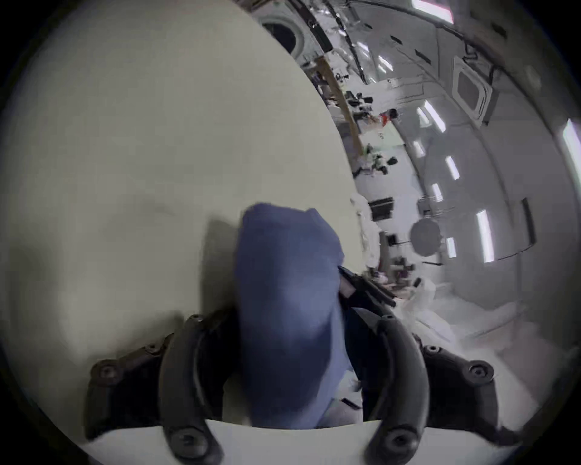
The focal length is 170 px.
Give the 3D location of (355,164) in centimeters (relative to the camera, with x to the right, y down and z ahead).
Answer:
(165.9, -176.0, 402.4)

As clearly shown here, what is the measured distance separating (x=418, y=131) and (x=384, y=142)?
5067mm

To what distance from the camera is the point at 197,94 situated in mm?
97

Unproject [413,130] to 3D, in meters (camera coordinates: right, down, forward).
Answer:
(6.381, -5.286, 6.400)

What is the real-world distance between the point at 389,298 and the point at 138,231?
244 mm

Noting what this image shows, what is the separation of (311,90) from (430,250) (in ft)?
12.343

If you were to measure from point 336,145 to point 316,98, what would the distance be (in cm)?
24.5

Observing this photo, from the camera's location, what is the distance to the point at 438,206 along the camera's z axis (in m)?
5.751

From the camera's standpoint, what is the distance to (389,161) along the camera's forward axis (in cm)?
346.3

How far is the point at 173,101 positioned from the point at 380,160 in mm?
4389

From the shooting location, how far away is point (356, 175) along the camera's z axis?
3979mm

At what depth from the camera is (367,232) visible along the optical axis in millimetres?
687

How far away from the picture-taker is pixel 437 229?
2782mm

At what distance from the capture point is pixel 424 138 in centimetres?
605.5

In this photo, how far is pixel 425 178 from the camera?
6133 millimetres

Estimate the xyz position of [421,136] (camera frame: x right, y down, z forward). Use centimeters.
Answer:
(661.2, -489.5, 618.1)

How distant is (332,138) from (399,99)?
7114mm

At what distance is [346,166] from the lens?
0.794 metres
